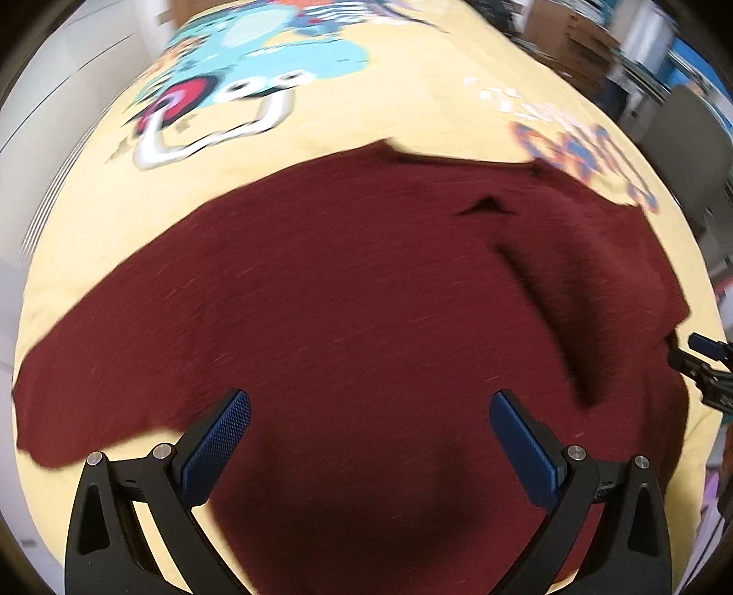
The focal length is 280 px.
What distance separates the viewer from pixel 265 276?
0.19 meters

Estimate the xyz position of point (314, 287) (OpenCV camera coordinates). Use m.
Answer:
(-0.037, -0.015, 0.191)

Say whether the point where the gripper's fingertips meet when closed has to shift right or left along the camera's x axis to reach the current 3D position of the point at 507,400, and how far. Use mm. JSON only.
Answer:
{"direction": "right", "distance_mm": 55}

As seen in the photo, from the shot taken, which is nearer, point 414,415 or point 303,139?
point 414,415

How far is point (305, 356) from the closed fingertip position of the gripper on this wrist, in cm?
6.1

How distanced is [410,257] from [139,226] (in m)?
0.31

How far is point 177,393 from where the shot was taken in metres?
0.15

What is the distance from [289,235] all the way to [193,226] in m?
0.09

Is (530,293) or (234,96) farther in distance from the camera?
(234,96)

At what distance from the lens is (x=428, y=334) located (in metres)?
0.18

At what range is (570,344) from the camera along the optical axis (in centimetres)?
18.3

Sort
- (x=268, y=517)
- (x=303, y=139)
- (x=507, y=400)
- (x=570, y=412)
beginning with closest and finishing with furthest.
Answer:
(x=507, y=400) < (x=268, y=517) < (x=570, y=412) < (x=303, y=139)

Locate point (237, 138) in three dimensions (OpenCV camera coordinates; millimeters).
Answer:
(-168, -220, 286)

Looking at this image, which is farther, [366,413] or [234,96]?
[234,96]

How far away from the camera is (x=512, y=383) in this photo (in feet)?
0.58

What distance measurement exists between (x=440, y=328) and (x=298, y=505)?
0.15 metres

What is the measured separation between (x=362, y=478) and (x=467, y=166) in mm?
280

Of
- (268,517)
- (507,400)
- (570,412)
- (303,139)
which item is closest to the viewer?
(507,400)

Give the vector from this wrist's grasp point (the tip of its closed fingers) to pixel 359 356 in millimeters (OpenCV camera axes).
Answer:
(-6, -5, 48)

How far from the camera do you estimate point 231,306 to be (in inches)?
7.16

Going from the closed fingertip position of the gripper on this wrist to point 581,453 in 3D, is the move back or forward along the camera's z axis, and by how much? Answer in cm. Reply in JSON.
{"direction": "back", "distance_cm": 7.1}

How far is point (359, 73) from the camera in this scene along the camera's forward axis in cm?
35.5

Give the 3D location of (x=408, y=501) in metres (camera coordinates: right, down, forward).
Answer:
(0.025, 0.123, 0.150)

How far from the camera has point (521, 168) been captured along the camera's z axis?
25.0 centimetres

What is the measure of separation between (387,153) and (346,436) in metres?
0.23

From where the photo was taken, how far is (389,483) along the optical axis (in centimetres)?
15.3

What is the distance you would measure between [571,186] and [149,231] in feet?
1.59
